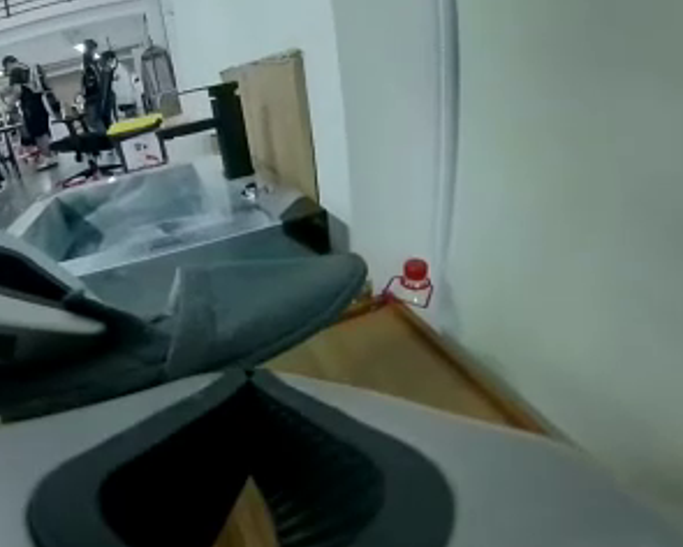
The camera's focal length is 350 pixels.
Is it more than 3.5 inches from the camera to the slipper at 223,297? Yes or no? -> yes
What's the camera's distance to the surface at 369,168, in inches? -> 17.5 inches
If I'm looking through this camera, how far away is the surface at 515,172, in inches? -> 16.2 inches
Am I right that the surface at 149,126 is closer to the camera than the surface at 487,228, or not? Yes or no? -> no
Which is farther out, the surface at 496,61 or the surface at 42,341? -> the surface at 496,61
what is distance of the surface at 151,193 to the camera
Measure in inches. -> 28.5 inches
